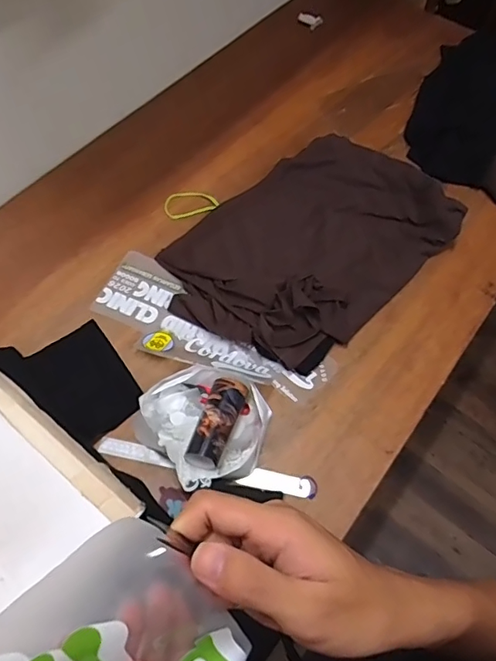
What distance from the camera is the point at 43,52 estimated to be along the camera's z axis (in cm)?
97.5

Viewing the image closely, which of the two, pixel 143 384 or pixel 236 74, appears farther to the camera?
pixel 236 74

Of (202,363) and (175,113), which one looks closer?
(202,363)

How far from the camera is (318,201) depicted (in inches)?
38.32

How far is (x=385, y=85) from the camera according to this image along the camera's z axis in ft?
4.055

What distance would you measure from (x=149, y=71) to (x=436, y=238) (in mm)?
793

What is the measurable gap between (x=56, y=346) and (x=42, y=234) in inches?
10.41

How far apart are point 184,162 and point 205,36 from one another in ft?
1.564

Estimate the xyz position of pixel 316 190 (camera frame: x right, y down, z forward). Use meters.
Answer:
(0.138, -0.282, 0.982)

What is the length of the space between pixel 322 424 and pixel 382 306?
25.9cm

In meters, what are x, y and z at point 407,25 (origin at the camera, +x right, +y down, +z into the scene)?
(0.436, -0.833, 1.333)

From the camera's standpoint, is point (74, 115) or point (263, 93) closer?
point (74, 115)

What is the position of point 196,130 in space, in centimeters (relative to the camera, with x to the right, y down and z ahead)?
(-12.1, -47.3, 115.1)

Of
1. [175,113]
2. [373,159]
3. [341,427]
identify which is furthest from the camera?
[175,113]

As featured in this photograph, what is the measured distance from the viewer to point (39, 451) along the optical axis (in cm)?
59.6

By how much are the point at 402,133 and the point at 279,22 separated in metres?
0.567

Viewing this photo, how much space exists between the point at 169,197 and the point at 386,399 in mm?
592

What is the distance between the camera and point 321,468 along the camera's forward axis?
0.774m

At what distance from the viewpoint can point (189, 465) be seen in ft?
2.363

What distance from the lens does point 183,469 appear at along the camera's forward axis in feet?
2.344

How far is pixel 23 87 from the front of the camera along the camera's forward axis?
969 millimetres

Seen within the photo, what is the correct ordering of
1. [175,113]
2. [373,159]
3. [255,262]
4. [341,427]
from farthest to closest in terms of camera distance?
[175,113] > [373,159] > [255,262] > [341,427]

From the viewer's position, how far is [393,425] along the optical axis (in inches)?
31.86
